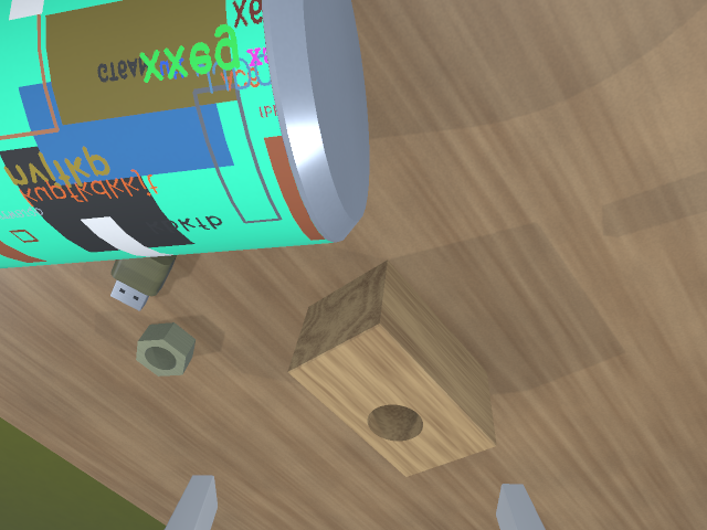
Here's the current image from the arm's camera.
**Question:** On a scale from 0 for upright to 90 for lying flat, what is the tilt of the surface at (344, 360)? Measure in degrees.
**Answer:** 90°

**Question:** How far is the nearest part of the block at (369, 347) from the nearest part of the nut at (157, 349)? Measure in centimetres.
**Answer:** 5.2 cm

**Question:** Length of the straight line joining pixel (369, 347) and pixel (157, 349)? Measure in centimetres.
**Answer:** 10.4 cm

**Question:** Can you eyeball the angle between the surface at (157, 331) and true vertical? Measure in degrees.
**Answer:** 0°

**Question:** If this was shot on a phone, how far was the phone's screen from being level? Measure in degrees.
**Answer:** 35°

